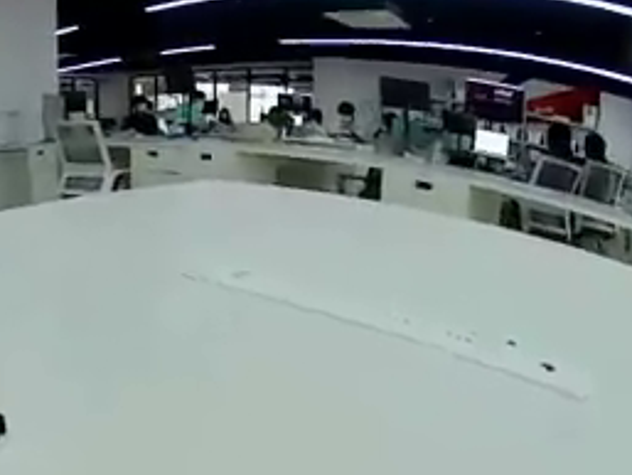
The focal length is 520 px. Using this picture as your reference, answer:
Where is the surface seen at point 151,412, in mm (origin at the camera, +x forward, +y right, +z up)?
(190, -65, -70)

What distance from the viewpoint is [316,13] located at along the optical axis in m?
5.412

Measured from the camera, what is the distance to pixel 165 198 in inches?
28.92

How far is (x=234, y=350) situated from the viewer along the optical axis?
10.05 inches

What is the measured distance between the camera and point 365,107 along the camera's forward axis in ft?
17.625

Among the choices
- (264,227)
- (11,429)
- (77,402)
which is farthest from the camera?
(264,227)

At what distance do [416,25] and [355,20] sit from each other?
0.733 metres

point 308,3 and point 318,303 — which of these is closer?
point 318,303

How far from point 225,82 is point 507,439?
18.526 ft

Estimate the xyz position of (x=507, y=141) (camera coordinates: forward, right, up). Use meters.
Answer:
(4.385, 1.755, 0.915)

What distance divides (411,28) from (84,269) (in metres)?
5.936

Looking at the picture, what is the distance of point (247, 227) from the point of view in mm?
557

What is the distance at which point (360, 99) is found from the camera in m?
5.424

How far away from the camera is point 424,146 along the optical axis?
16.358 feet

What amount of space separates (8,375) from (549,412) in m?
0.267

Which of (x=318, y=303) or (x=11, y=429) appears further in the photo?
(x=318, y=303)

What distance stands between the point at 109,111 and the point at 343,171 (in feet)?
11.399

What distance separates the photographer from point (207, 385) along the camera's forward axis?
8.61 inches

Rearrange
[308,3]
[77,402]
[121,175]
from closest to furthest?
1. [77,402]
2. [121,175]
3. [308,3]

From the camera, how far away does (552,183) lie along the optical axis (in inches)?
134.09

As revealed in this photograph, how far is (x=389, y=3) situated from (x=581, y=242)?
325.7cm

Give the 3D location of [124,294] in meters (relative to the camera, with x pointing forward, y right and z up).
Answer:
(0.322, -0.126, -0.036)
